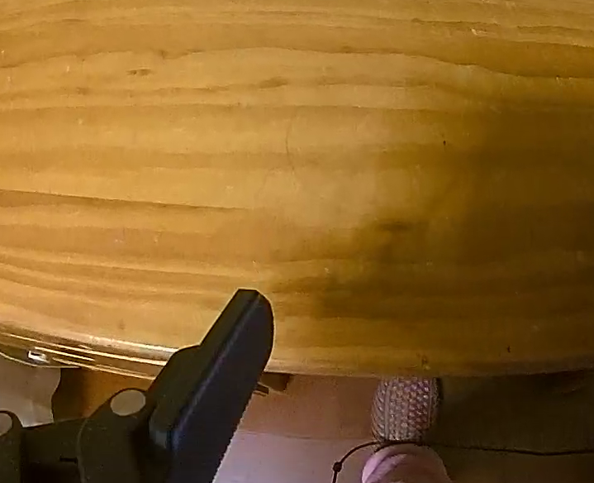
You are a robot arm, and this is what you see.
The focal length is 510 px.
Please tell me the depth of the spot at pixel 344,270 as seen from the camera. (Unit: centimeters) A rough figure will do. About 19 centimeters
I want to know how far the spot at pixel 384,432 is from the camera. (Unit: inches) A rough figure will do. About 33 inches
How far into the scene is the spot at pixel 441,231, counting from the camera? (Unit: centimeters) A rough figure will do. About 20 centimeters
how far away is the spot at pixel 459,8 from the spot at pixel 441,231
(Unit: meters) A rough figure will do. About 0.13 meters
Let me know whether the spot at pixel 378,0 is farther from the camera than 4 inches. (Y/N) Y
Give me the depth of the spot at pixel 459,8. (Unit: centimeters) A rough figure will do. About 24 centimeters
